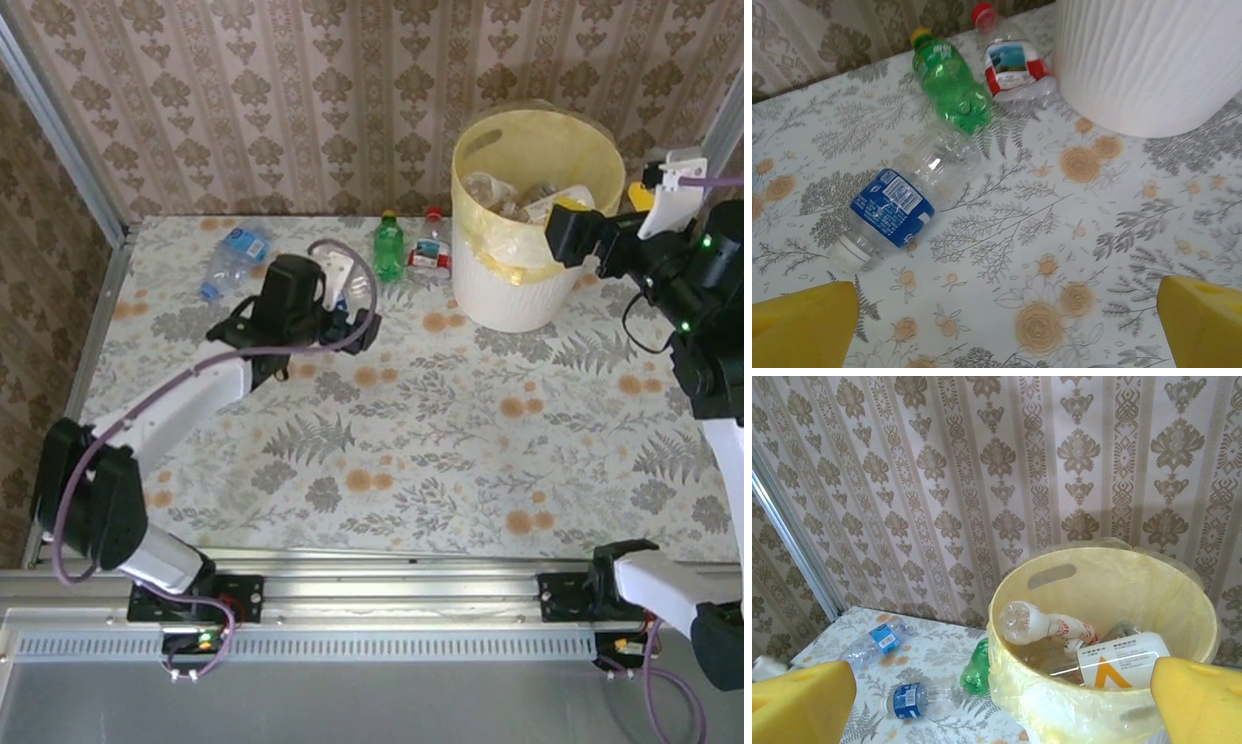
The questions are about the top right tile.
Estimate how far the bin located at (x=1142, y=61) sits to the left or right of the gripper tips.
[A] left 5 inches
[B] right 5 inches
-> B
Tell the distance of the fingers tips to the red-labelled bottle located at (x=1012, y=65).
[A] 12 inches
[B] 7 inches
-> A
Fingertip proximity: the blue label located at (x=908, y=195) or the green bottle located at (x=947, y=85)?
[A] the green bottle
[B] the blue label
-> B
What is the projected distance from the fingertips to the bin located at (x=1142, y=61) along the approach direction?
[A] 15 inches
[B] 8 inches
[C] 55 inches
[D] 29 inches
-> B
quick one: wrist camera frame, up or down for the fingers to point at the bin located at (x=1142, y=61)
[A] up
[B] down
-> A
